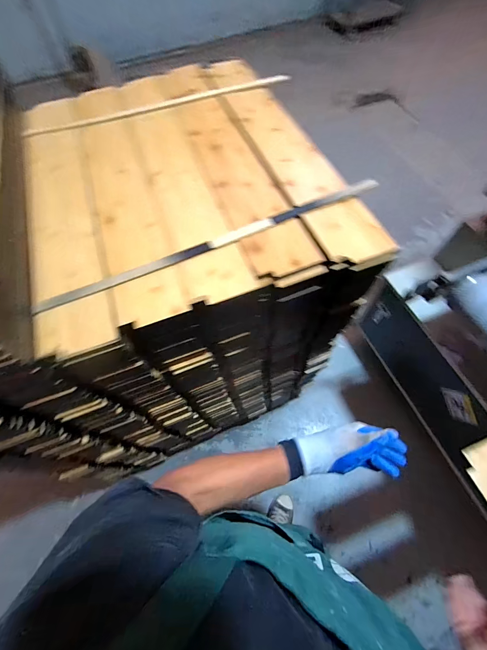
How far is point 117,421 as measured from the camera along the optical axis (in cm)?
70.2

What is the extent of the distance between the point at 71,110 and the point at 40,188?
0.970 ft

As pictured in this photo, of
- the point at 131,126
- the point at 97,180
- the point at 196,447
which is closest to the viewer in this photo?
the point at 97,180

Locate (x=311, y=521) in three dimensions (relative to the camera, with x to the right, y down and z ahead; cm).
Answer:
(29.4, 84.3, 124.7)

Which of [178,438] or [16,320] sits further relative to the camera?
[178,438]

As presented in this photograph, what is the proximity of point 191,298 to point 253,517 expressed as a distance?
1.227 feet

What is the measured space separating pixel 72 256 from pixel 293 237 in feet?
1.29

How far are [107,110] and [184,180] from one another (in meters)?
0.34

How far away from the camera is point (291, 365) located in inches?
37.46

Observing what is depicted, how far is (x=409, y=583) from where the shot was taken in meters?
1.16

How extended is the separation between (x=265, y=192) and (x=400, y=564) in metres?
1.55

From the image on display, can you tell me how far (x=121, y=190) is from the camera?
59.2 cm

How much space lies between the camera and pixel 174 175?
60.1cm

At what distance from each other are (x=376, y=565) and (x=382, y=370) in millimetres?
841

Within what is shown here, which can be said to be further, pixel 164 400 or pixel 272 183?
pixel 164 400

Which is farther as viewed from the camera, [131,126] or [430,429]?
[430,429]

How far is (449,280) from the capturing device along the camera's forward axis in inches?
29.19

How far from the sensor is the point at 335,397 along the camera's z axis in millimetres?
1494

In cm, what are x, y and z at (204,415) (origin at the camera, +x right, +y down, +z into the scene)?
(-13.2, 30.6, 98.1)

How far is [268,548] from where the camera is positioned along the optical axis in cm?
26.9

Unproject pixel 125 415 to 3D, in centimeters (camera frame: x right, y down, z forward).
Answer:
(-28.4, 21.7, 69.8)

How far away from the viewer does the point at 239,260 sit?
0.48 metres

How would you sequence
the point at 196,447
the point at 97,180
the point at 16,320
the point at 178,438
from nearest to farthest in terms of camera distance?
the point at 16,320 → the point at 97,180 → the point at 178,438 → the point at 196,447
